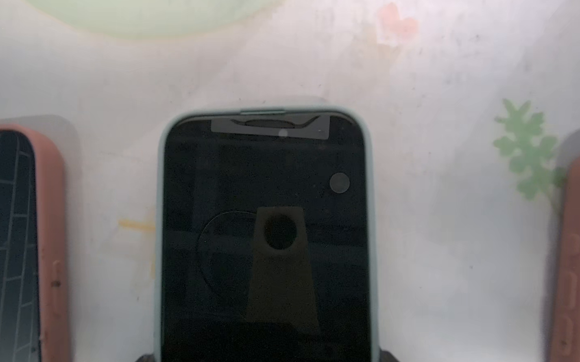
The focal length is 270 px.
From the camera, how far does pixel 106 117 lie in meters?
0.100

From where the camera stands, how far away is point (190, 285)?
83 millimetres

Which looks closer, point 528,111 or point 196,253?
point 196,253

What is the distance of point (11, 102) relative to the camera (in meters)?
0.099

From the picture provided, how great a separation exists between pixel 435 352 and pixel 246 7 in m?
0.137

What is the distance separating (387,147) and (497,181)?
40 millimetres

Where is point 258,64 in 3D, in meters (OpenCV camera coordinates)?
(-0.013, -0.041, 0.107)

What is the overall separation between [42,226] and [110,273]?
2.7 centimetres

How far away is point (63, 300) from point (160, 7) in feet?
0.360

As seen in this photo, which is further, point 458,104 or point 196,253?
point 458,104

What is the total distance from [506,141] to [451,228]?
0.036 meters

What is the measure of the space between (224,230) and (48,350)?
71mm

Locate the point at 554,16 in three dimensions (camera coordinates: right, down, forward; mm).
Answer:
(96, -56, 117)

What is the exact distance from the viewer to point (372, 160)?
0.101m

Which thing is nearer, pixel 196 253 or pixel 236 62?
pixel 196 253

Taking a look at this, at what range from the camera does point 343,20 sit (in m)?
0.111

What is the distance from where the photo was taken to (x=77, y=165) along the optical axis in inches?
3.83

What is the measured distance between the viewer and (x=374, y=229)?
0.097 metres

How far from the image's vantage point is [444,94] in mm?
110

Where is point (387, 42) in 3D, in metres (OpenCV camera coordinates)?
(0.036, -0.048, 0.111)

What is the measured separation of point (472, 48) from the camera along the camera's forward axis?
4.44 inches
